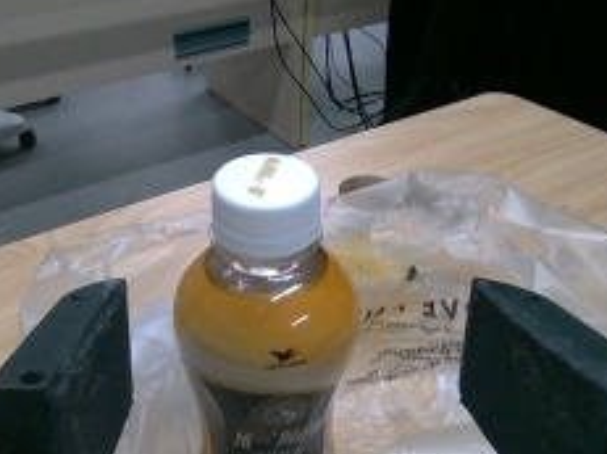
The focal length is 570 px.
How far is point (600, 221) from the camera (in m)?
0.420
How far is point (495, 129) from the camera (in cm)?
53.3
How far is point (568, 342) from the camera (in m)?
0.078
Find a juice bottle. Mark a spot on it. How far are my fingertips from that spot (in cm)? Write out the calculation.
Where the fingertips would meet: at (285, 324), depth ≈ 11.4 cm
Juice bottle: at (266, 352), depth ≈ 16.2 cm
Forward = object depth - fingertip depth = 16.2 - 11.4 = 4.8 cm
Right of the fingertips ≈ -0.1 cm
Down from the fingertips ≈ 1.1 cm
Distance = √(forward² + right² + down²) = √(4.8² + (-0.1)² + 1.1²) = 4.9 cm
